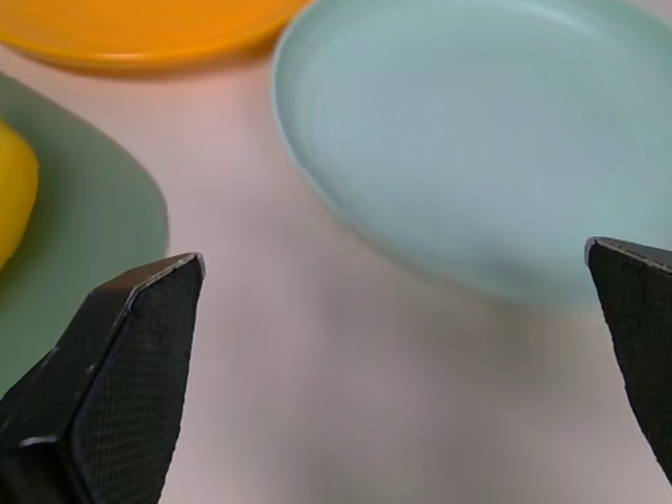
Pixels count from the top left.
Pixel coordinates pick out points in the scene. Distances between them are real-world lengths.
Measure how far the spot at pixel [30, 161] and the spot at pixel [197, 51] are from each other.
0.086 m

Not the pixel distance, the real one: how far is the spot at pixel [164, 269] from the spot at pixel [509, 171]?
0.172 m

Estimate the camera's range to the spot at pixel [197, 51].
0.235 m

